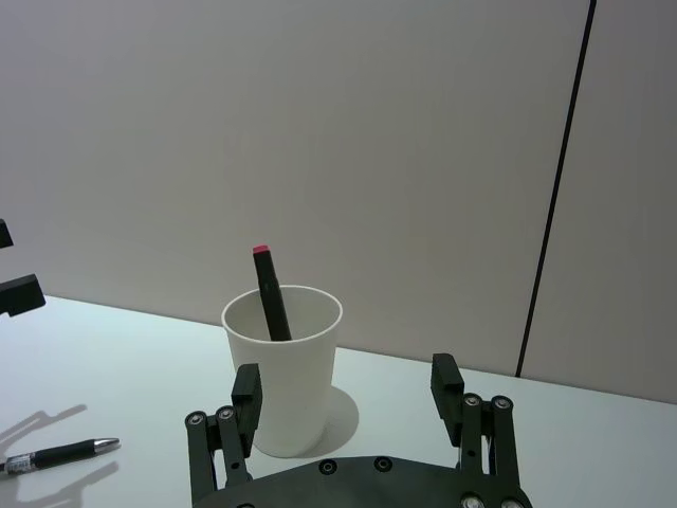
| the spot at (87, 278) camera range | 55.0cm |
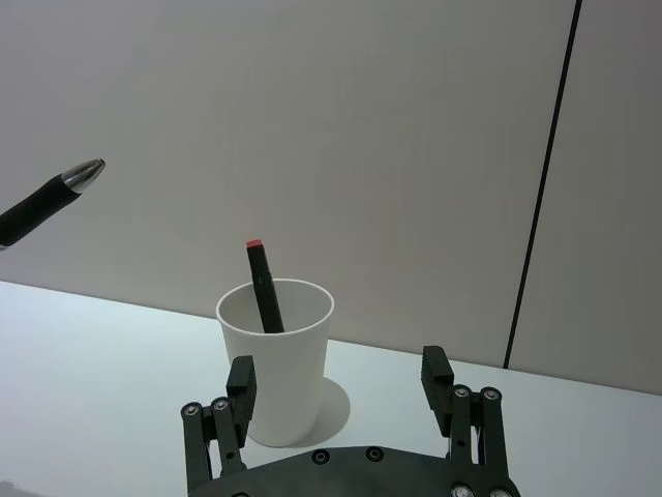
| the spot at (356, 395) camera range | 37.9cm |
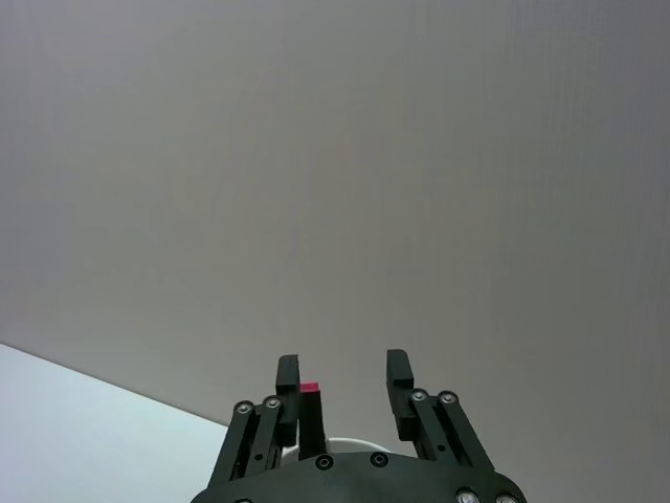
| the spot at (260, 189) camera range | 35.7cm |
